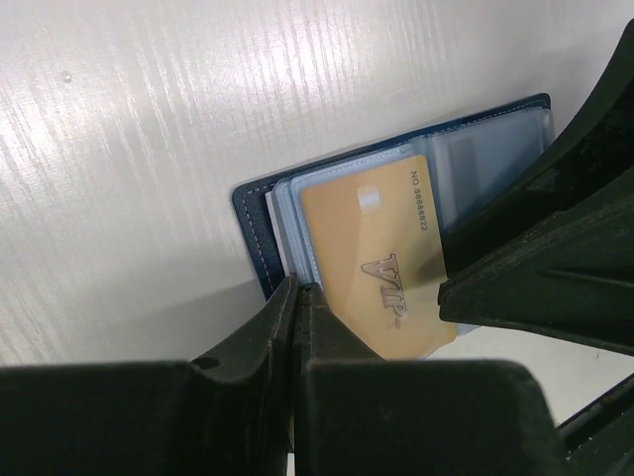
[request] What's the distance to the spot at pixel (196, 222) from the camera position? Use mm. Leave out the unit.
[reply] 137
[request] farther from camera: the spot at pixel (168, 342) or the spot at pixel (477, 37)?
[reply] spot at pixel (477, 37)
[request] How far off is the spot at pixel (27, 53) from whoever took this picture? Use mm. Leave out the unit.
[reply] 109
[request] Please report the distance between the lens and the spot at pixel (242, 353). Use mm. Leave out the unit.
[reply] 80
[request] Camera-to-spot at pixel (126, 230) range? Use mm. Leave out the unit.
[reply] 128
